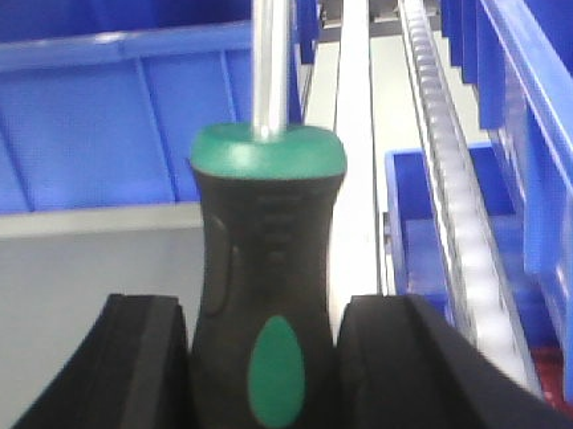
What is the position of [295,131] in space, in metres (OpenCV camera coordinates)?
(0.001, -0.013, 0.103)

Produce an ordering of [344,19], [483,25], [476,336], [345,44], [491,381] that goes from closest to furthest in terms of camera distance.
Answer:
[491,381]
[476,336]
[483,25]
[345,44]
[344,19]

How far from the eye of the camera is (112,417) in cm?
8.3

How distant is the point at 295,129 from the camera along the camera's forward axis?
0.104 m

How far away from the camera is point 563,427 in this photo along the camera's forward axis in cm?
7.8

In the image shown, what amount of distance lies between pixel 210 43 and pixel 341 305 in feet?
0.680

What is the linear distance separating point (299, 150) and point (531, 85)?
264 millimetres

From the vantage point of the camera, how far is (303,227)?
9.8 cm

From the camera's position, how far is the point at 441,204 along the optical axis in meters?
0.563

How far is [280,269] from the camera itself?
0.098m

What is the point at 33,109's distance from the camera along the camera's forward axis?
1.727 ft

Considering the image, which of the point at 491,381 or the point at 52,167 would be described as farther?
the point at 52,167

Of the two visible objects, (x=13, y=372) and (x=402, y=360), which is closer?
(x=402, y=360)

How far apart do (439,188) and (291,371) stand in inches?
19.86

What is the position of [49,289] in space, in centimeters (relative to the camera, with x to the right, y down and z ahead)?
(-18.1, 5.7, 50.5)

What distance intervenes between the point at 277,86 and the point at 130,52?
1.332ft

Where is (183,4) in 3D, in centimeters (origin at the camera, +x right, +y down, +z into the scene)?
(-14.7, -30.1, 91.7)

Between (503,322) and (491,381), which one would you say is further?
(503,322)

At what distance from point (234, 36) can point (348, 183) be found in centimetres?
15.9

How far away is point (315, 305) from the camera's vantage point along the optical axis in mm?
102

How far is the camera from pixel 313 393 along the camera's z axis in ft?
0.334

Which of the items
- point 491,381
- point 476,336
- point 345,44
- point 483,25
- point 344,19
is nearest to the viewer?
point 491,381

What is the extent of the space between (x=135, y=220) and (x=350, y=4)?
570 millimetres
